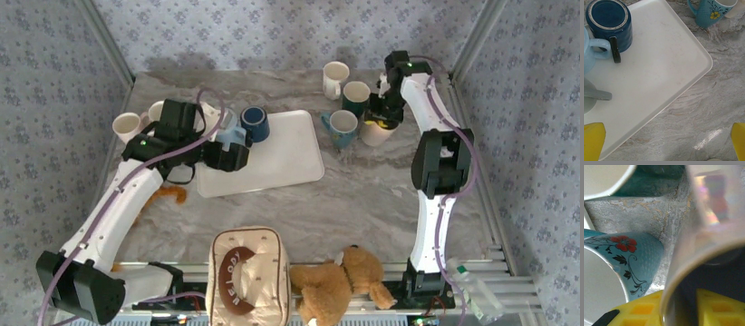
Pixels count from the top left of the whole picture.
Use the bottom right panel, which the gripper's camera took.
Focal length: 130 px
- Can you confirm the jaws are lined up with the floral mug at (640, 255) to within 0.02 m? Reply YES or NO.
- NO
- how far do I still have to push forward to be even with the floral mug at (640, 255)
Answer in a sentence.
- Depth-wise, along the approach, the floral mug at (640, 255) lies in front of the fingers by 4 cm.
